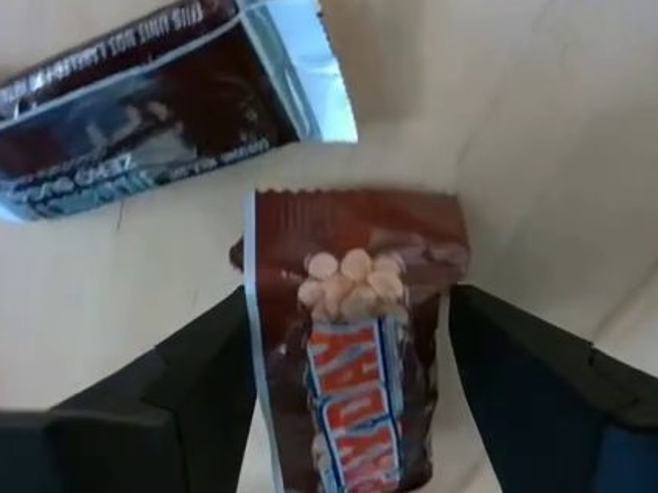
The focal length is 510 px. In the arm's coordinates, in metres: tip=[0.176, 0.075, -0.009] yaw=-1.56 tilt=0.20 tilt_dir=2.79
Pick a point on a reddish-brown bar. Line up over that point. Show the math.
Reddish-brown bar: pixel (353, 353)
Going straight down, the gripper lands at: (359, 305)
Gap right in the image ≈ -0.001 m
Gap up in the image ≈ 0.005 m, after correcting for the viewing angle (in raw pixels, the point is below the landing spot)
Image right, in the arm's axes = (cos(yaw), sin(yaw)) = (cos(-1.56), sin(-1.56)) = (0.011, -1.000)
Image up, in the arm's axes = (-sin(yaw), cos(yaw)) = (1.000, 0.011)
Move = gap right × image right + gap up × image up = -0.001 × (0.011, -1.000) + 0.005 × (1.000, 0.011) = (0.005, 0.001) m
New position = tip + move = (0.176, 0.075) + (0.005, 0.001) = (0.181, 0.076) m
Distance to move = √(0.005² + 0.001²) = 0.005 m
Lined up before the move (within 0.02 m)? 0.005 < 0.02, so yes
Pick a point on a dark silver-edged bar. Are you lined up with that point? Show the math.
Dark silver-edged bar: pixel (122, 97)
Going straight down, the gripper lands at: (359, 305)
Gap right in the image ≈ -0.037 m
Gap up in the image ≈ 0.048 m
Image right, in the arm's axes = (cos(yaw), sin(yaw)) = (cos(-1.56), sin(-1.56)) = (0.011, -1.000)
Image up, in the arm's axes = (-sin(yaw), cos(yaw)) = (1.000, 0.011)
Move = gap right × image right + gap up × image up = -0.037 × (0.011, -1.000) + 0.048 × (1.000, 0.011) = (0.048, 0.038) m
New position = tip + move = (0.176, 0.075) + (0.048, 0.038) = (0.224, 0.113) m
Distance to move = √(0.048² + 0.038²) = 0.061 m
Lined up (within 0.02 m)? 0.061 ≥ 0.02, so no
